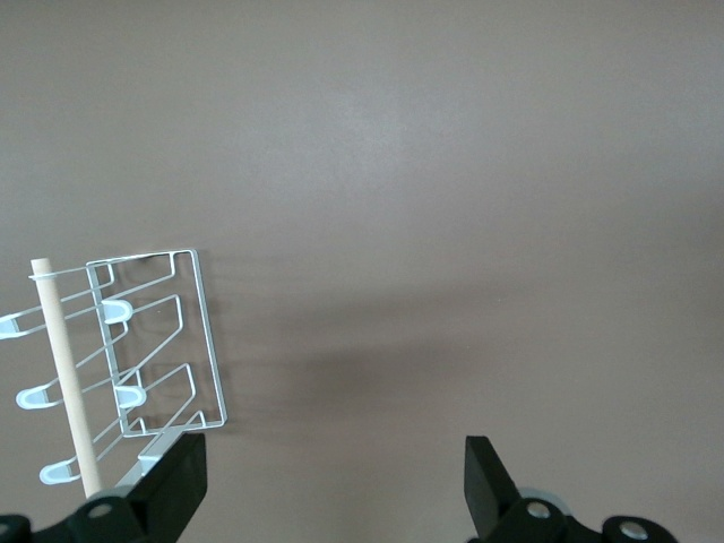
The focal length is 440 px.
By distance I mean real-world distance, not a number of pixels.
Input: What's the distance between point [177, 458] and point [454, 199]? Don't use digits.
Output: forty-four centimetres
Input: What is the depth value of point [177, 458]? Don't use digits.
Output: thirteen centimetres
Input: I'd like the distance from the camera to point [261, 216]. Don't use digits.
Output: fifty-two centimetres
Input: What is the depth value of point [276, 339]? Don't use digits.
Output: fifty-five centimetres
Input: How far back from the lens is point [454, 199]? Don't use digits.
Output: fifty-two centimetres
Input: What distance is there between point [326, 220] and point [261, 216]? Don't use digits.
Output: eight centimetres
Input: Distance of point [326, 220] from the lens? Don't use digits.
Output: fifty-two centimetres
